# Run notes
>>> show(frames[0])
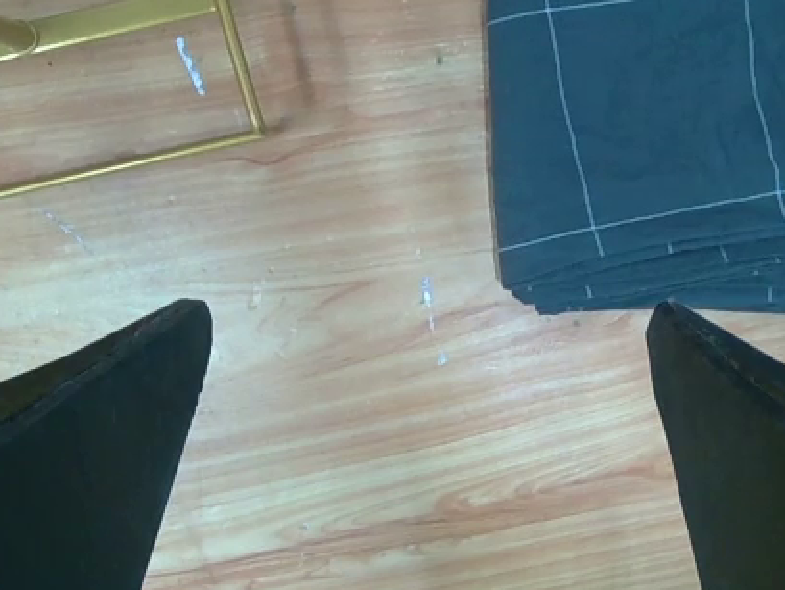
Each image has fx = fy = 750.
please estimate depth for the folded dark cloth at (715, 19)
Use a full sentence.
The folded dark cloth at (715, 19) has a depth from the camera of 31.8 centimeters.

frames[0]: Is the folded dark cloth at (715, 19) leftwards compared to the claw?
No

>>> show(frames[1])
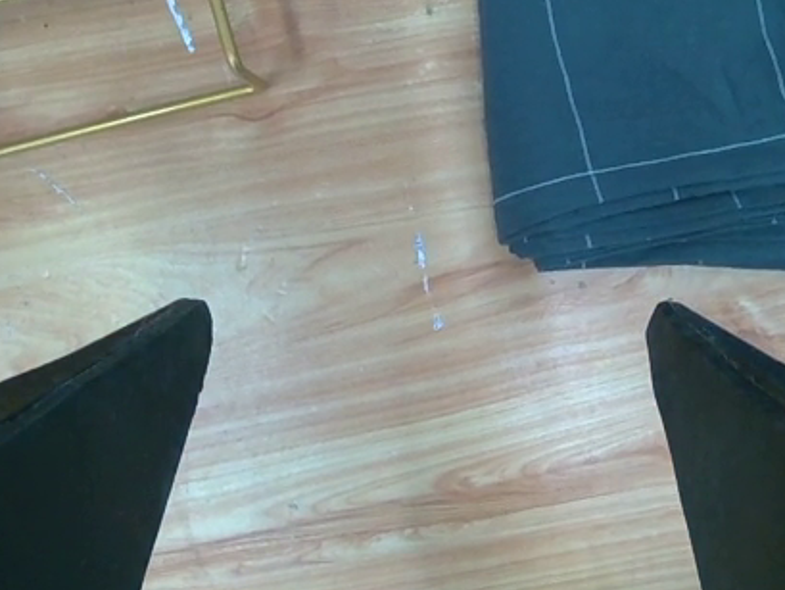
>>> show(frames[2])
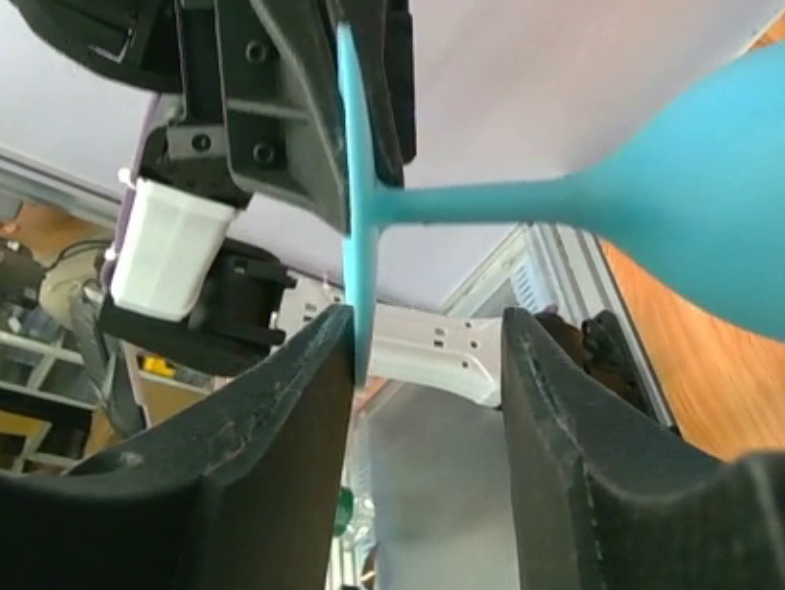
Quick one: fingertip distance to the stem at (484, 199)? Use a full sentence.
Distance from the claw tips to the stem at (484, 199) is estimated at 3.1 centimeters.

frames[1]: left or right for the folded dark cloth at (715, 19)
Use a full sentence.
For alignment with the folded dark cloth at (715, 19), the direction of travel is right.

